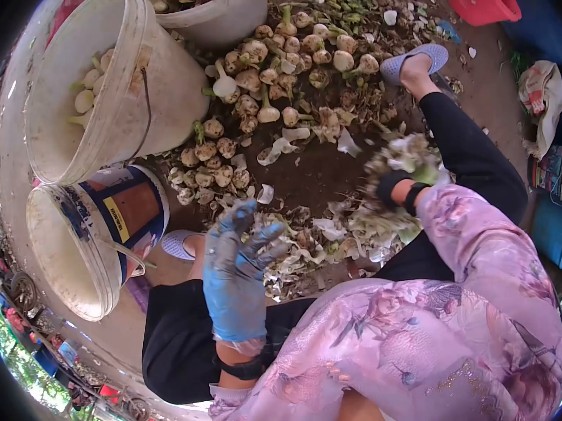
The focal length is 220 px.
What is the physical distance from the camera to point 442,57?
34.5 cm

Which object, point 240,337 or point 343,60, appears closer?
point 240,337

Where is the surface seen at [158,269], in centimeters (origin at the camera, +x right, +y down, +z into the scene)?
(-44.2, 21.0, 66.3)

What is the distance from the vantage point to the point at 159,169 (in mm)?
544

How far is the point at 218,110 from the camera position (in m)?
0.484

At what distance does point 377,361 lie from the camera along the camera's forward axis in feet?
0.505

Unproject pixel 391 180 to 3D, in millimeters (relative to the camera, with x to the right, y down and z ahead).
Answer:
(253, -70, 447)

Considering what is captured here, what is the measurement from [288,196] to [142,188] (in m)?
0.385

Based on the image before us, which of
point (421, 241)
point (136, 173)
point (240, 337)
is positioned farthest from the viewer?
point (136, 173)

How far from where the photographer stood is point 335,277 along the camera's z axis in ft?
2.138

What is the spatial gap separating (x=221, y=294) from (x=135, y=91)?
24.2cm

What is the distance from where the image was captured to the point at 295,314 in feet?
1.224

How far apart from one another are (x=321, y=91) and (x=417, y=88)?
23.5 centimetres

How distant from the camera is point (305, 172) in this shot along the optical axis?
0.548 meters

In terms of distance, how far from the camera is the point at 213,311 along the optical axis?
0.184m

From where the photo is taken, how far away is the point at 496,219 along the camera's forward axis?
0.515ft

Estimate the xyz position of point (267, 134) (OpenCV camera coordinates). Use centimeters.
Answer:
(-3.4, -18.6, 50.3)

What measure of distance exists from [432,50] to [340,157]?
414mm

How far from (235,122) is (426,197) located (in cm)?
44.6

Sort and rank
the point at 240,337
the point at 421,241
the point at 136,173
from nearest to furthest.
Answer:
the point at 240,337, the point at 421,241, the point at 136,173

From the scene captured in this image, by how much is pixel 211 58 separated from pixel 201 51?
0.040 m

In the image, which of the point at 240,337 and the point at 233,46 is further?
the point at 233,46
